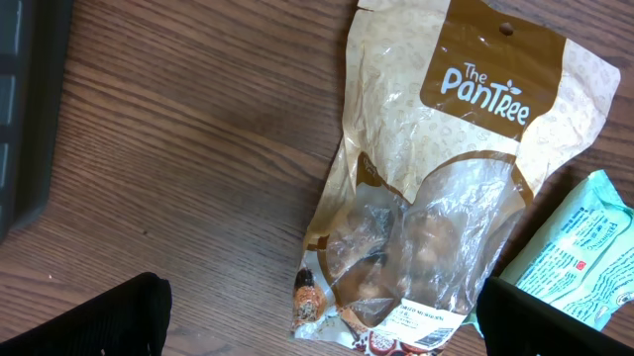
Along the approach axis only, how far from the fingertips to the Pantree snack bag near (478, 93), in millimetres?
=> 90 mm.
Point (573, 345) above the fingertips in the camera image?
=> No.
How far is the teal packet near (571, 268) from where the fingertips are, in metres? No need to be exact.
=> 0.18 m.
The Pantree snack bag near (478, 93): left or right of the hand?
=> Right.
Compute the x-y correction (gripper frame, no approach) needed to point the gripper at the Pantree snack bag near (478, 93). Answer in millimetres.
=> Right 80 mm, then up 41 mm.
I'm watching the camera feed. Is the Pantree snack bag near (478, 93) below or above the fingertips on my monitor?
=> Above.
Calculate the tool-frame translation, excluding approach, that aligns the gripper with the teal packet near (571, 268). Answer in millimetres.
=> Right 150 mm, then down 58 mm.
